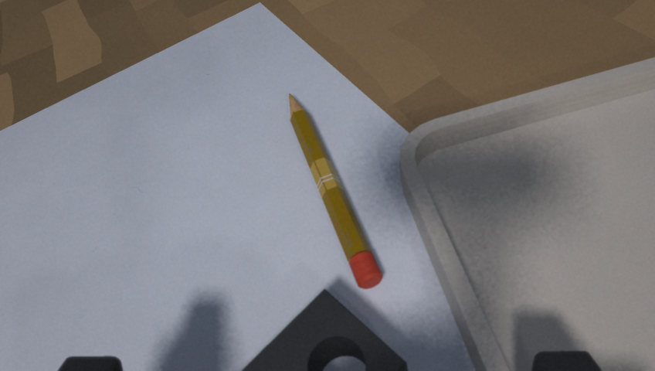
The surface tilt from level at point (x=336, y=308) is 0°.
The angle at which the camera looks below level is 52°.
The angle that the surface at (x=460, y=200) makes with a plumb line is 90°.
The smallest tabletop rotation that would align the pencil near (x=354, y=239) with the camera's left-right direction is 72°.
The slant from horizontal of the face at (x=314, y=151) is 1°.
